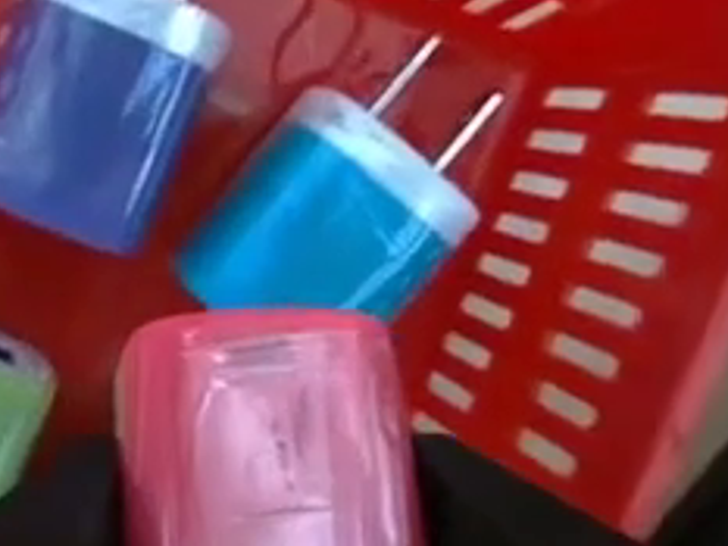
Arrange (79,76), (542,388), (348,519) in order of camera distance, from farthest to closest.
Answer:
(542,388) → (79,76) → (348,519)

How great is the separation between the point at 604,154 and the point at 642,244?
18 mm

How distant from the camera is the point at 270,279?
0.148 metres

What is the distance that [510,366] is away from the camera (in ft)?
0.534

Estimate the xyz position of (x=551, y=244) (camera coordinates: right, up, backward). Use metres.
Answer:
(0.027, 0.004, -0.161)

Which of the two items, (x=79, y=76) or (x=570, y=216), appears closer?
(x=79, y=76)

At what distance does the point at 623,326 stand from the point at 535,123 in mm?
42

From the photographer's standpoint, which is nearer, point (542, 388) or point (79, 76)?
point (79, 76)

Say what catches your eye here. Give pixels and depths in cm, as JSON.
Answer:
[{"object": "pink plug", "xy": [270, 500], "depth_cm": 9.0}, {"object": "red basket", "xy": [657, 141], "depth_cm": 14.7}]

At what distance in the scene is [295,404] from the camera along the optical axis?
0.096 m

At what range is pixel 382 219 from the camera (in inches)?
5.79

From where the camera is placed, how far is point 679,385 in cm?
13.4

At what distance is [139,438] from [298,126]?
0.218 ft

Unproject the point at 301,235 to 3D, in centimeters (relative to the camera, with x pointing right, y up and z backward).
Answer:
(-0.9, 0.5, -14.7)

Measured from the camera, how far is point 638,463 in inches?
5.35

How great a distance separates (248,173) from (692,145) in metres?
0.060

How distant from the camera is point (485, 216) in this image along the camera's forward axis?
17.7 centimetres

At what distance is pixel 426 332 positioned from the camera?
18.0 cm
